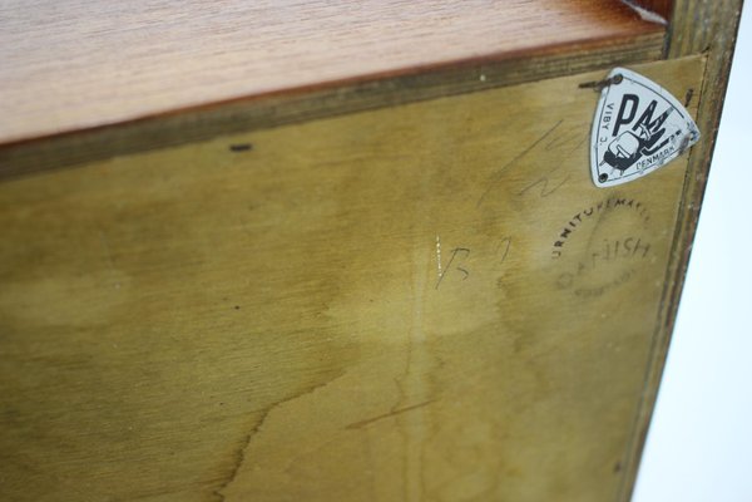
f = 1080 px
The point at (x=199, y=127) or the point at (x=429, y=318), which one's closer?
The point at (x=199, y=127)

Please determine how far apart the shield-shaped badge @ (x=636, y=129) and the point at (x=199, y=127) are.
Around 12.1 centimetres

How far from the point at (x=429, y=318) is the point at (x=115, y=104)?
Around 10.8 centimetres

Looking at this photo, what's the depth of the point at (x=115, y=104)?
Around 26.7 centimetres

